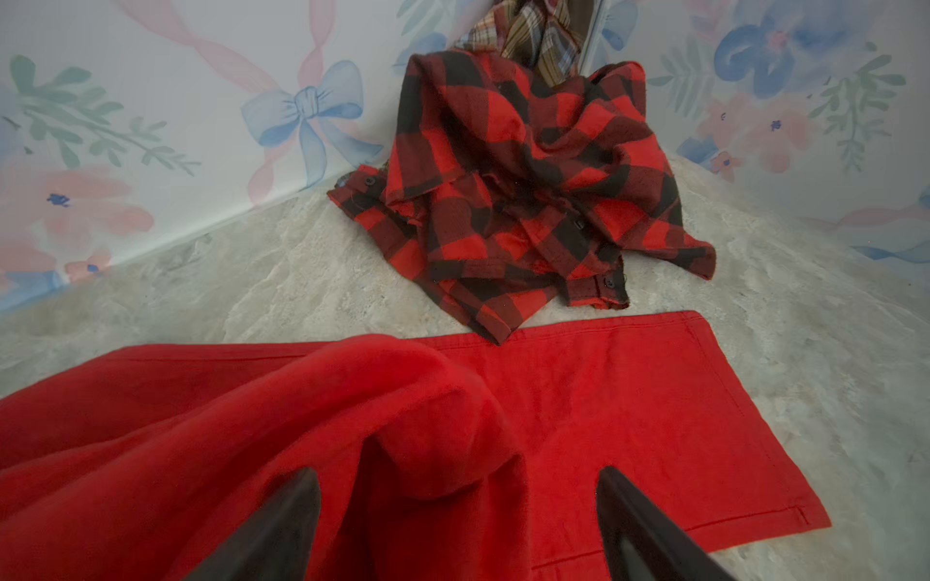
How much lateral travel brings the tool tip in line with the cloth seen at (528, 180)? Round it. Tell me briefly. Answer: Looks like 8cm to the right.
In the picture from the camera on the wrist, what's the up/down difference between the cloth seen at (528, 180) and the gripper's direction line? Round it. Tell me briefly. Answer: 4cm up in the wrist view.
Question for the scene: gripper goes 68cm ahead in its facing direction — is the cloth seen at (528, 180) still beyond it? Answer: No
